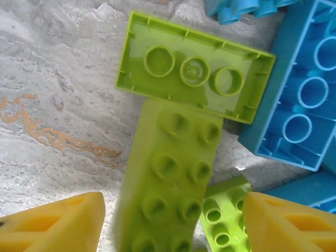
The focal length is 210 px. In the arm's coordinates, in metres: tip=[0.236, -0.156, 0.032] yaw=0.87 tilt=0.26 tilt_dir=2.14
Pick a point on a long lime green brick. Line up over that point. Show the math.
Long lime green brick: at (172, 173)
Where the gripper would land: (173, 203)
Offset right in the image ~ -0.001 m
Offset up in the image ~ 0.020 m
Image right, in the arm's axes = (cos(yaw), sin(yaw)) = (cos(0.87), sin(0.87)) = (0.645, 0.764)
Image up, in the arm's axes = (-sin(yaw), cos(yaw)) = (-0.764, 0.645)
Move = offset right * image right + offset up * image up = -0.001 * (0.645, 0.764) + 0.020 * (-0.764, 0.645) = (-0.016, 0.012) m
Target = tip + move = (0.236, -0.156) + (-0.016, 0.012) = (0.220, -0.144) m
Length of the move = sqrt((-0.016)**2 + 0.012**2) = 0.02000 m
Already lined up (within 0.02 m)? 0.02000 >= 0.02, so no
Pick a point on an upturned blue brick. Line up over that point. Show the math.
Upturned blue brick: at (299, 99)
Where the gripper would land: (173, 203)
Offset right in the image ~ 0.052 m
Offset up in the image ~ 0.047 m
Image right, in the arm's axes = (cos(yaw), sin(yaw)) = (cos(0.87), sin(0.87)) = (0.645, 0.764)
Image up, in the arm's axes = (-sin(yaw), cos(yaw)) = (-0.764, 0.645)
Move = offset right * image right + offset up * image up = 0.052 * (0.645, 0.764) + 0.047 * (-0.764, 0.645) = (-0.002, 0.070) m
Target = tip + move = (0.236, -0.156) + (-0.002, 0.070) = (0.234, -0.086) m
Length of the move = sqrt((-0.002)**2 + 0.070**2) = 0.070 m
Already lined up (within 0.02 m)? 0.070 >= 0.02, so no
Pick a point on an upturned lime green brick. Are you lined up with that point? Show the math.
Upturned lime green brick: at (194, 73)
Where the gripper would land: (173, 203)
Offset right in the image ~ 0.011 m
Offset up in the image ~ 0.057 m
Image right, in the arm's axes = (cos(yaw), sin(yaw)) = (cos(0.87), sin(0.87)) = (0.645, 0.764)
Image up, in the arm's axes = (-sin(yaw), cos(yaw)) = (-0.764, 0.645)
Move = offset right * image right + offset up * image up = 0.011 * (0.645, 0.764) + 0.057 * (-0.764, 0.645) = (-0.036, 0.045) m
Target = tip + move = (0.236, -0.156) + (-0.036, 0.045) = (0.200, -0.111) m
Length of the move = sqrt((-0.036)**2 + 0.045**2) = 0.058 m
Lined up (within 0.02 m)? 0.058 >= 0.02, so no
